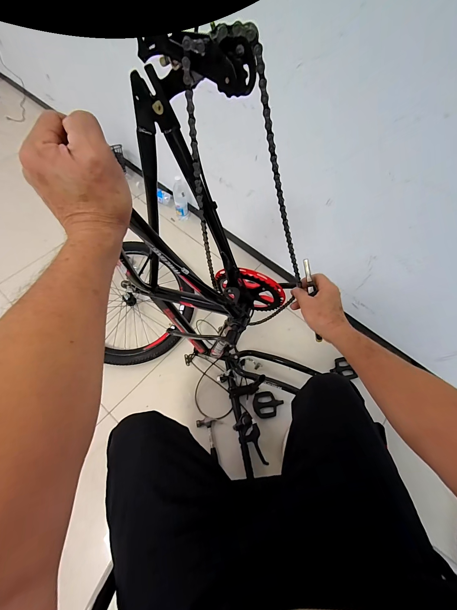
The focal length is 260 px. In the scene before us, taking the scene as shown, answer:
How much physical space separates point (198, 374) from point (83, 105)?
6.566ft

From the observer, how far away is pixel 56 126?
22.0 centimetres

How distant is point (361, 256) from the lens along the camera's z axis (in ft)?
2.937

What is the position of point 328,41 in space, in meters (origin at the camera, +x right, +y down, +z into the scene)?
(0.228, -0.596, 0.584)

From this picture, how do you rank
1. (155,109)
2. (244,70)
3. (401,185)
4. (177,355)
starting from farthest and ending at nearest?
(177,355)
(401,185)
(155,109)
(244,70)

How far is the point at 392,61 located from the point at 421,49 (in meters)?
0.058

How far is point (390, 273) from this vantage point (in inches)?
34.71

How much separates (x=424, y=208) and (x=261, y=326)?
0.682m

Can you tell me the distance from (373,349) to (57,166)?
0.434m

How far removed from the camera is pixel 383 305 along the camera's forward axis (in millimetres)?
1009

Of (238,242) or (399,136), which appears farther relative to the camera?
(238,242)

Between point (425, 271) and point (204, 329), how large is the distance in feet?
2.636

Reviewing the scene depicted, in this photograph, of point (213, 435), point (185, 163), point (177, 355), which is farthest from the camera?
point (177, 355)

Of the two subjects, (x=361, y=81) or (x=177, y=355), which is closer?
(x=361, y=81)

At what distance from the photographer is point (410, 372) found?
0.341m

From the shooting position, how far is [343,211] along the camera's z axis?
0.826 metres

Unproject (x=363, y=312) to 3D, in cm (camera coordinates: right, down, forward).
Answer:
(56.7, 3.0, 108.4)

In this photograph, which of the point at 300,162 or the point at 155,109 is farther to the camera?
the point at 300,162

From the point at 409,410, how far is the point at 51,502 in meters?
0.366

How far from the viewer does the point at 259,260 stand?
4.240ft

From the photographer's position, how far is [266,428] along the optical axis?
3.069ft

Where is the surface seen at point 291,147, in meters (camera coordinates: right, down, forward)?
(0.192, -0.481, 0.788)

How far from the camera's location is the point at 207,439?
0.902 meters
